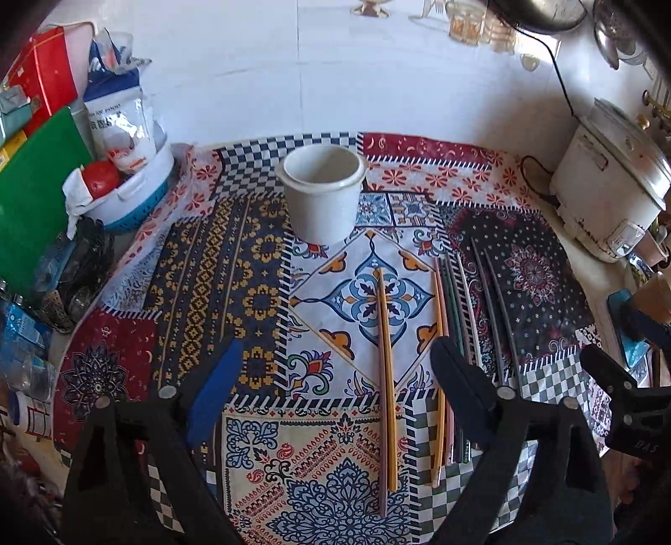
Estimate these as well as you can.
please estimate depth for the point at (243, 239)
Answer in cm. 31.5 centimetres
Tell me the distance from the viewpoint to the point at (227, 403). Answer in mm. 206 millimetres
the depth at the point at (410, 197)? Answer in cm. 36.6 centimetres
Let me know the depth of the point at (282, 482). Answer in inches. 6.6 inches
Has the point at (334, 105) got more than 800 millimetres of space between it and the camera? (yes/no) No
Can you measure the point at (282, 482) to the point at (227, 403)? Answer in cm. 9.2 centimetres
